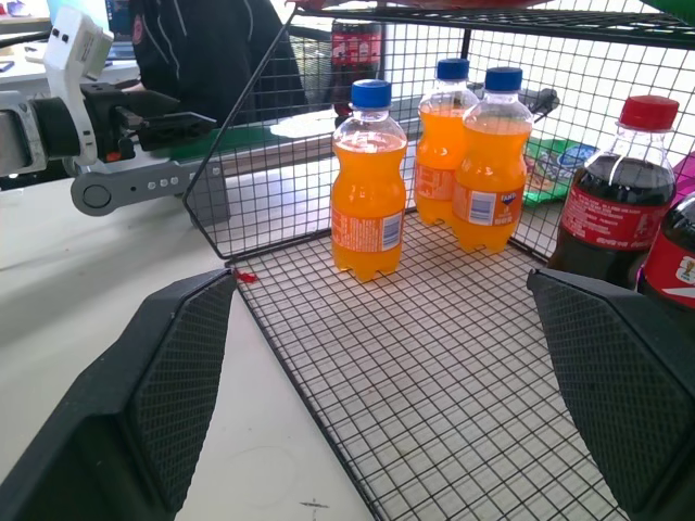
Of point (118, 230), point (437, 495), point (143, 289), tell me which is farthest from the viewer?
point (118, 230)

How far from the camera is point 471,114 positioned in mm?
362

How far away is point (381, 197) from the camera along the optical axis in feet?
1.087

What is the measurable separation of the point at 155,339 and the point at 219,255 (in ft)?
1.141

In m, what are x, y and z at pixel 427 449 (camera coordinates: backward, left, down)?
(-0.242, -0.046, 0.109)

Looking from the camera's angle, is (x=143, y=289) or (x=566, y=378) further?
(x=143, y=289)

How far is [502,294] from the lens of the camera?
0.359m

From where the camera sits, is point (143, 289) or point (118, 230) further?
point (118, 230)

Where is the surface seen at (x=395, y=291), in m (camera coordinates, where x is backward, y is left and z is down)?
(-0.365, -0.043, 0.028)

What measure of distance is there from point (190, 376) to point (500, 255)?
0.377m

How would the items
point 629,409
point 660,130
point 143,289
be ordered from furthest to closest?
point 143,289 > point 660,130 > point 629,409

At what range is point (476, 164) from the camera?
0.372m

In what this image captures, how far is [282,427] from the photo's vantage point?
0.255 metres

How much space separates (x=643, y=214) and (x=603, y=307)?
24.4 centimetres

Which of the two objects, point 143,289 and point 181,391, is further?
point 143,289

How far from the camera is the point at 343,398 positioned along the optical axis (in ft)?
0.888

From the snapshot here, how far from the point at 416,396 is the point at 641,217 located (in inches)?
7.13

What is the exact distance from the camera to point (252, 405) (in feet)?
0.877

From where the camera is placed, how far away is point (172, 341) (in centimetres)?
6.7

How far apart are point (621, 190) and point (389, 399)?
19.6cm

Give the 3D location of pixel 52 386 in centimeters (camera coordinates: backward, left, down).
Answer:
(-28.0, 19.4, 8.6)

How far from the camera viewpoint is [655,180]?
0.265 meters
